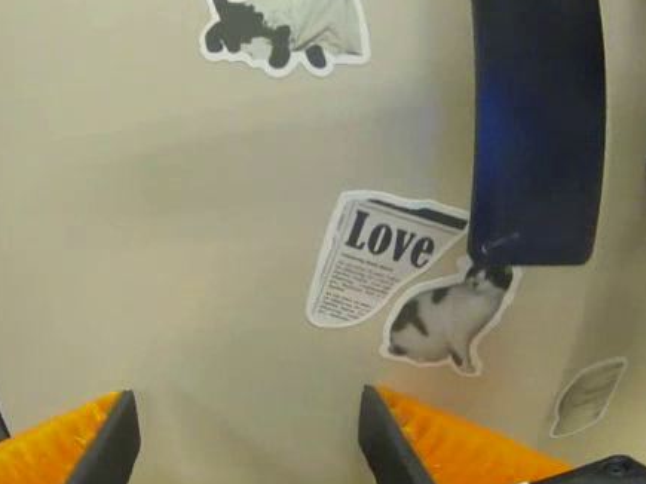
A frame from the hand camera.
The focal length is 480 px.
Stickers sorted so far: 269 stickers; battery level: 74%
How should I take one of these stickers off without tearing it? Peel slowly from one edge
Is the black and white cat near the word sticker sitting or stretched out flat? Sitting
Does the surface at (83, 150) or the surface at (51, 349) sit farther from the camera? The surface at (51, 349) is deeper.
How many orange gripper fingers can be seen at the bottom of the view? Two orange gripper fingers can be seen.
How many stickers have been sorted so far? 269 stickers
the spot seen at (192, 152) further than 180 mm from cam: no
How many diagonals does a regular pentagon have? A regular pentagon has five diagonals.
